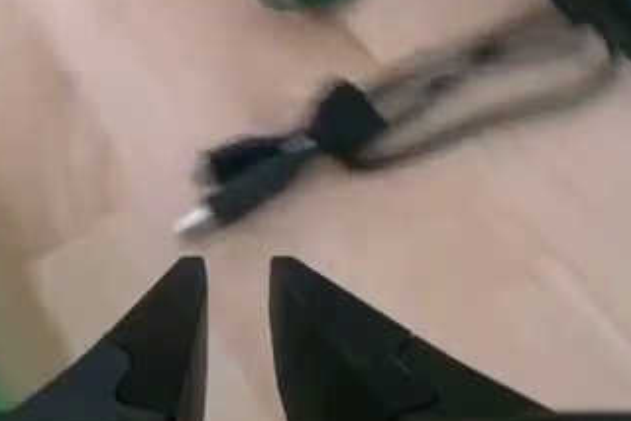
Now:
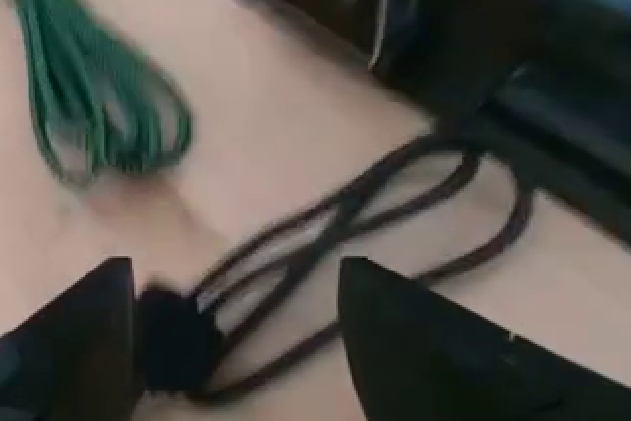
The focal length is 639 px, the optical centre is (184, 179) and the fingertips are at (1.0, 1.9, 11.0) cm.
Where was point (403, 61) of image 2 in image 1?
out of view
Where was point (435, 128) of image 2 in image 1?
[555, 4]
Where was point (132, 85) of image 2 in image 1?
out of view
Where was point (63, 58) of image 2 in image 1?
out of view
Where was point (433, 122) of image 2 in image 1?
[554, 0]
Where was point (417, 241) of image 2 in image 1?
[522, 84]
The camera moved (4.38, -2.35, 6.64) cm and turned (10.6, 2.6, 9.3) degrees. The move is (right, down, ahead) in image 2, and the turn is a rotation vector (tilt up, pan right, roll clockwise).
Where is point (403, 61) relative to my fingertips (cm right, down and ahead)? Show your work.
In image 1: out of view, so can't triangulate
Depth by eye ≈ 15.8 cm
Right of the camera = (x - centre x) · depth / focal length = (403 - 184) · 15.8 / 639 = 5.4 cm
Down from the camera = (y - centre y) · depth / focal length = (61 - 179) · 15.8 / 639 = -2.9 cm
From the fingertips = (right, down, depth) - fingertips = (5.4, -2.9, 15.8) - (1.0, 1.9, 11.0) = (4.4, -4.8, 4.8) cm
Between the fingers? no
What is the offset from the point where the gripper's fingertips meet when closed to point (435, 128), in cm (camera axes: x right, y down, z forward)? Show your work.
In image 1: (555, 4)
Lens distortion: too large to triangulate
Depth by eye ≈ 15.8 cm
Right of the camera = (x - centre x) · depth / focal length = (435 - 184) · 15.8 / 639 = 6.2 cm
Down from the camera = (y - centre y) · depth / focal length = (128 - 179) · 15.8 / 639 = -1.3 cm
From the fingertips = (right, down, depth) - fingertips = (6.2, -1.3, 15.8) - (1.0, 1.9, 11.0) = (5.2, -3.2, 4.8) cm
Between the fingers? no
